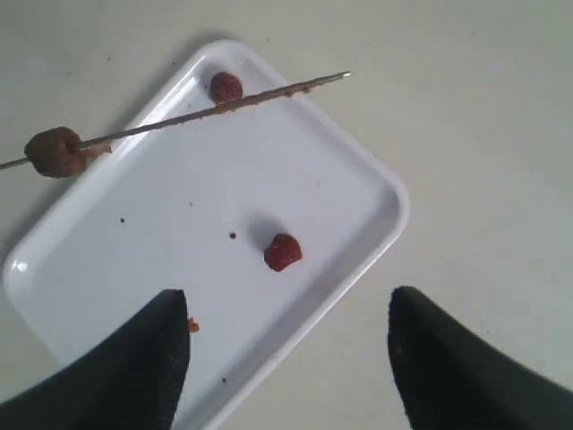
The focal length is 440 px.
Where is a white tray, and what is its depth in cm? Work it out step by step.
Pixel: (263, 170)
Opposite edges: (108, 156), (301, 339)
Span in the image = √((301 - 108)² + (339 - 156)²) = 266 px
Physical span ≈ 19.3 cm
Depth = focal length × physical span / span in the image = 440 × 19.3 / 266 = 31.9 cm
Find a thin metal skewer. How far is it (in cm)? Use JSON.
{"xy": [285, 91], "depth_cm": 32.0}
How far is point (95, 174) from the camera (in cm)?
33.0
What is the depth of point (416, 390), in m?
0.100
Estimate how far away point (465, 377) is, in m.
0.076
